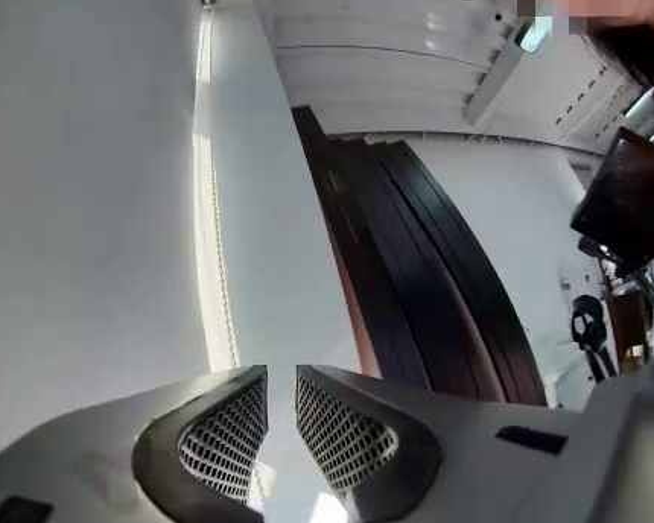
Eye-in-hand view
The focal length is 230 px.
[request] The point at (213,365) from the point at (452,215), distance? Use millimetres. Leave out the unit.
[reply] 629
[request] How far from the camera would you say the point at (221,295) is? Use millimetres. Leave out the unit.
[reply] 260
[request] What's the 3D distance the point at (201,101) to the point at (241,43)? Use millimetres. Leave out the unit.
[reply] 322
[request] depth of the point at (402,169)
Use millimetres. Leave out the unit.
[reply] 609
[request] Could you estimate how far the point at (201,101) is from the camera? Use millimetres. Leave out the unit.
[reply] 373
[request] What's nearer the camera in this picture, the point at (452,215) or the point at (213,365)?
[reply] point at (213,365)
[request] Looking at this photo, what's the depth of the point at (241,43)? Use millimetres. Leave out the unit.
[reply] 481
